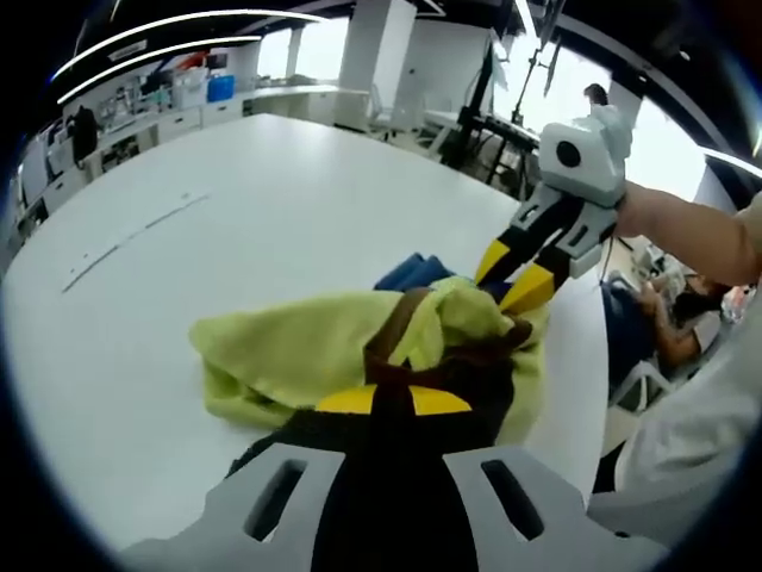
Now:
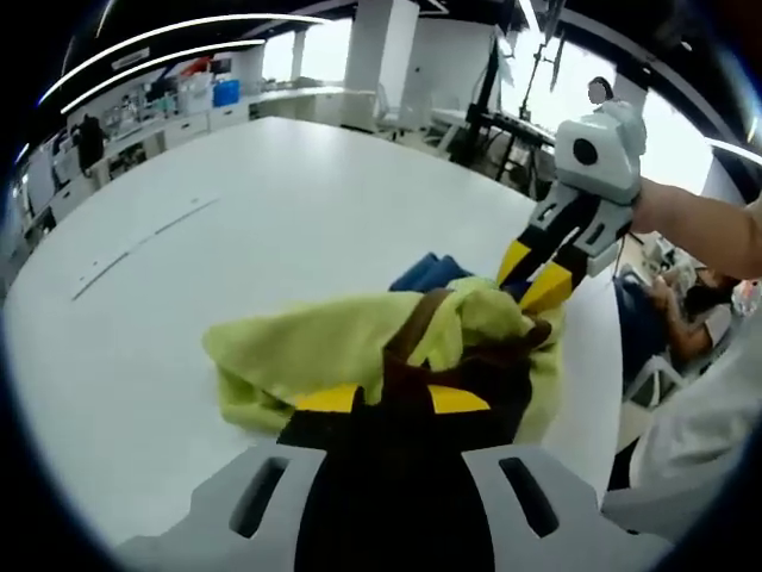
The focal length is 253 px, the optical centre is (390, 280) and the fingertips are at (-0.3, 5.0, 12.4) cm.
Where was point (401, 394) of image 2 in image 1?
[382, 394]
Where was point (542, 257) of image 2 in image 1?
[522, 258]
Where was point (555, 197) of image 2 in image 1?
[538, 198]
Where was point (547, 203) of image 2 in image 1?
[530, 204]
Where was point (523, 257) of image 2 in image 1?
[502, 257]
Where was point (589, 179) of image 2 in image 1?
[572, 181]
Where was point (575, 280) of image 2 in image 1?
[557, 281]
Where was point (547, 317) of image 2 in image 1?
[528, 318]
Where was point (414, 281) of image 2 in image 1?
[399, 281]
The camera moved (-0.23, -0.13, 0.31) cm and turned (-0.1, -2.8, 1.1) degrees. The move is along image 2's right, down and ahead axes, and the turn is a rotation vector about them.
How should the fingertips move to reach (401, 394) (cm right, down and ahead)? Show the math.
Same point in image 1: (382, 394)
Lens distortion: small
Corrected for the turn = (382, 394) rotated by (0.1, 2.8, -1.1) degrees = (397, 393)
Parallax in x = 397 - 401 = -4 px, too small to triangulate
Depth ≈ 10.6 cm
Right of the camera ≈ 0.5 cm
Down from the camera ≈ 5.2 cm
From the fingertips = (right, down, depth) - fingertips = (0.5, 5.2, 10.6) - (-0.3, 5.0, 12.4) = (0.8, 0.2, -1.8) cm
Would the fingertips close on that exact spot? yes
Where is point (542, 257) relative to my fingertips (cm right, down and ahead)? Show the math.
Same point in image 1: (522, 258)
Lens distortion: too large to triangulate
Depth ≈ 18.0 cm
Right of the camera ≈ 12.4 cm
Down from the camera ≈ -1.8 cm
From the fingertips = (right, down, depth) - fingertips = (12.4, -1.8, 18.0) - (-0.3, 5.0, 12.4) = (12.7, -6.8, 5.6) cm
Would the fingertips close on that exact spot? no
